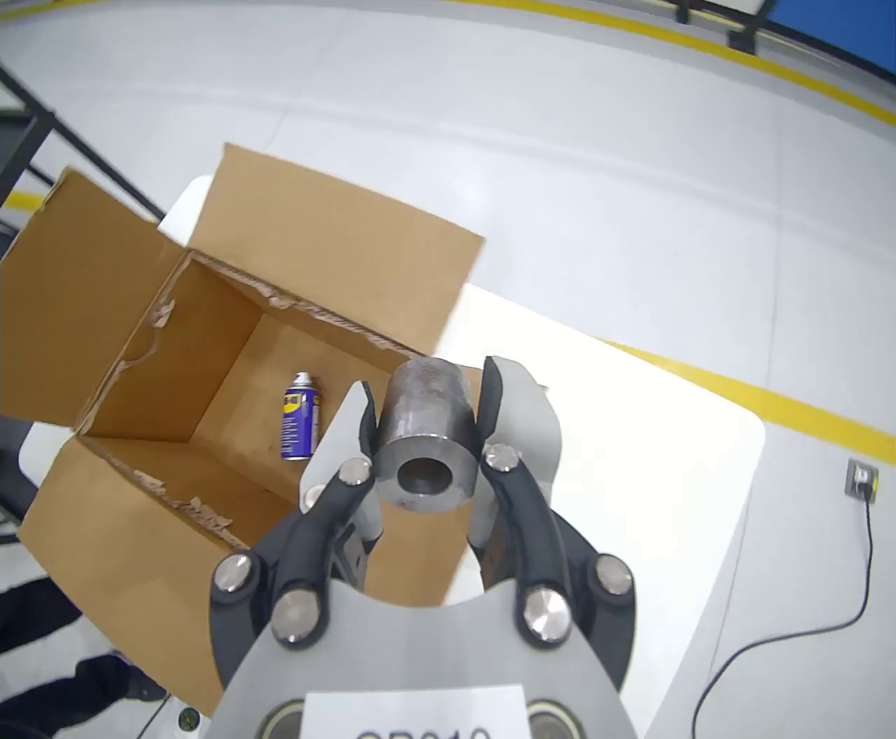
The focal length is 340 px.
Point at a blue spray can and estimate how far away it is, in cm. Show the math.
Location: (300, 416)
Opposite edges: (298, 461), (302, 372)
Size in pixels = sqrt((302 - 298)^2 + (461 - 372)^2) = 89 px
True size: about 11.2 cm
Distance from the camera = focal length * true size / size in pixels = 340 * 11.2 / 89 = 42.8 cm
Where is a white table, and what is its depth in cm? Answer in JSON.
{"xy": [630, 434], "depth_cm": 42.6}
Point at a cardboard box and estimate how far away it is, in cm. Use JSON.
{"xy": [120, 553], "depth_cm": 28.5}
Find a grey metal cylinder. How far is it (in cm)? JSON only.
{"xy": [426, 434], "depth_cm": 9.2}
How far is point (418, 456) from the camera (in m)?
0.095
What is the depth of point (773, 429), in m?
0.920
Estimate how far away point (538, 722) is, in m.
0.045
